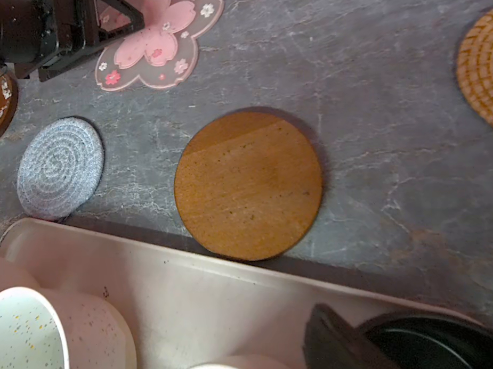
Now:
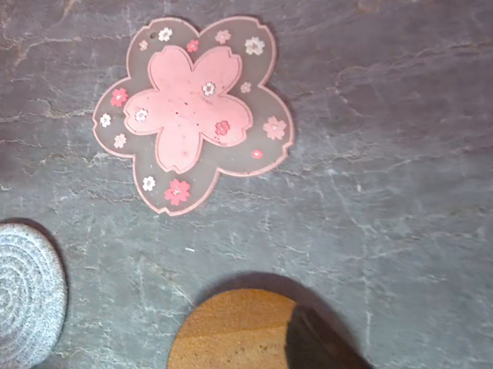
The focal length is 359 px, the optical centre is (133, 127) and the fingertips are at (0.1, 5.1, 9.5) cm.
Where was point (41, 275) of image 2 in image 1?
[84, 144]
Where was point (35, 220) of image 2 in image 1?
[79, 115]
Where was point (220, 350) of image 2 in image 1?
[212, 155]
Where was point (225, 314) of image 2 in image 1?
[215, 133]
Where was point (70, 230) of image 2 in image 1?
[105, 115]
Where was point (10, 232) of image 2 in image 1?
[61, 124]
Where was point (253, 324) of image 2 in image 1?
[235, 134]
